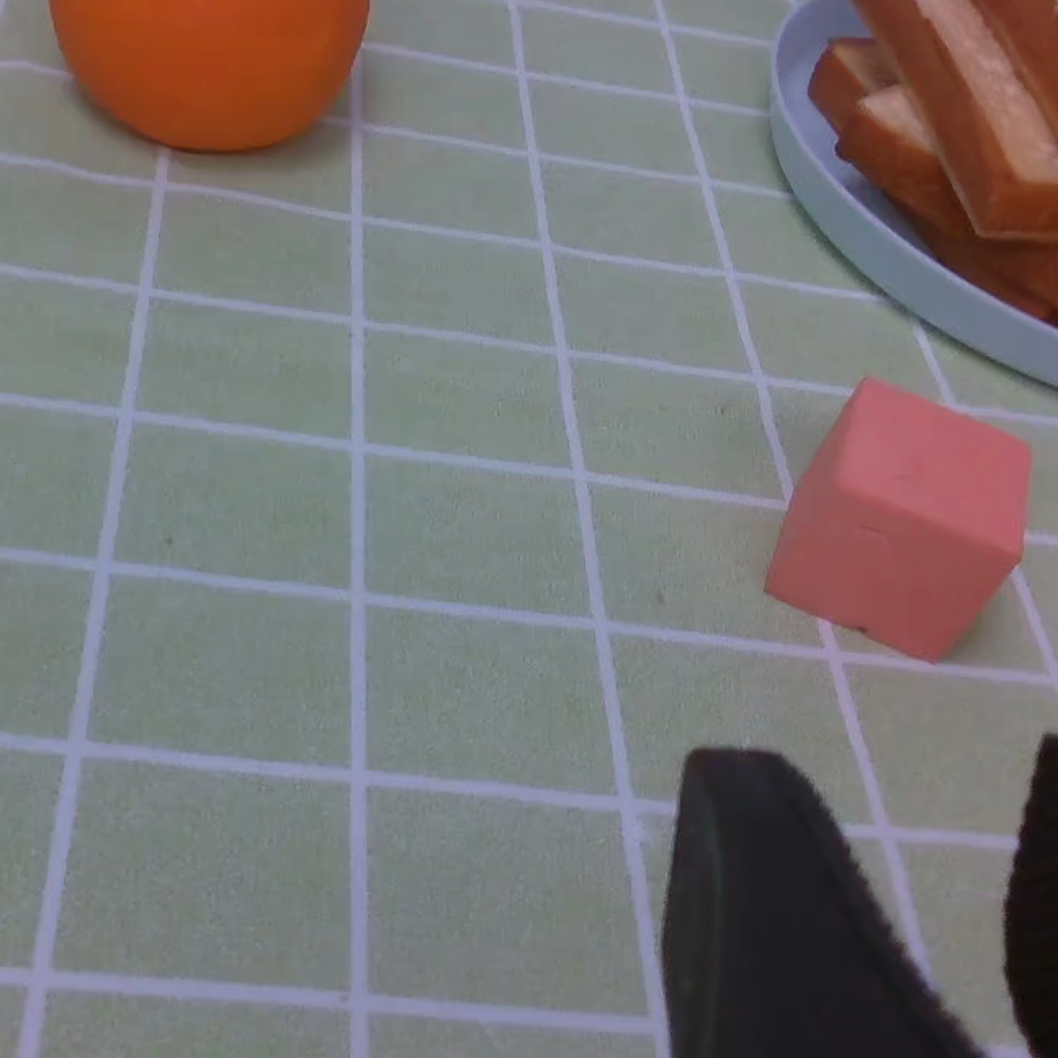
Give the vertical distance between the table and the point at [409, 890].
0.000 m
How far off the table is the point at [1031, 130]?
0.053 m
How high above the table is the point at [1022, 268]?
0.024 m
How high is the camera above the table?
0.214 m
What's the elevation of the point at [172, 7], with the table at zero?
0.041 m
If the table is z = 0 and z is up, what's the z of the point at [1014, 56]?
0.056 m
